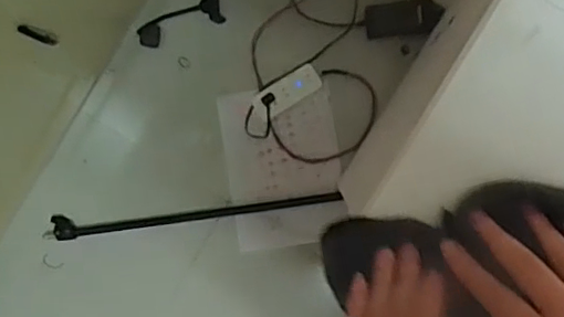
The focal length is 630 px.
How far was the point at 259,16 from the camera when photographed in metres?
1.144

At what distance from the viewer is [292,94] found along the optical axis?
1.141 meters

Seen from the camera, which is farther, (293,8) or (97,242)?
(97,242)

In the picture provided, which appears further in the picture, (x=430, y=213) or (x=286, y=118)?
(x=286, y=118)

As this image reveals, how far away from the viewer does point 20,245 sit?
1.200 metres

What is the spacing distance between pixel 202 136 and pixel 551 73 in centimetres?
84.8

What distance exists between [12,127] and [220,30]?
0.398m

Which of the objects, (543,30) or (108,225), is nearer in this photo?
(543,30)

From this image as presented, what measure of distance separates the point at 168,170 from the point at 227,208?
0.134 metres

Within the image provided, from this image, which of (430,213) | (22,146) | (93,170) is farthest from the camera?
(93,170)

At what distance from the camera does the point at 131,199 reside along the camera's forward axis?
3.984 ft

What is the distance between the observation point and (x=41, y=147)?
1136 mm

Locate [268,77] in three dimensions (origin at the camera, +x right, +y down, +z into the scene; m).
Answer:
(-0.025, -0.148, 1.153)

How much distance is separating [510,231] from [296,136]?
812 millimetres

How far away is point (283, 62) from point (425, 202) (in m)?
0.795

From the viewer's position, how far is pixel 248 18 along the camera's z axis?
45.08 inches

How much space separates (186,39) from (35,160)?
1.165ft

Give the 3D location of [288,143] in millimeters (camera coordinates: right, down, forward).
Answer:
(11, -29, 1169)

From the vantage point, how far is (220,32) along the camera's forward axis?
1146 mm

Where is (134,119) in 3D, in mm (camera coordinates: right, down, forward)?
(-281, -74, 1189)

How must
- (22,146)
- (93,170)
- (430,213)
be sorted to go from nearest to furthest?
1. (430,213)
2. (22,146)
3. (93,170)

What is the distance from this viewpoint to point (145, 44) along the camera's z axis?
1.159m

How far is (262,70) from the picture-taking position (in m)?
1.155
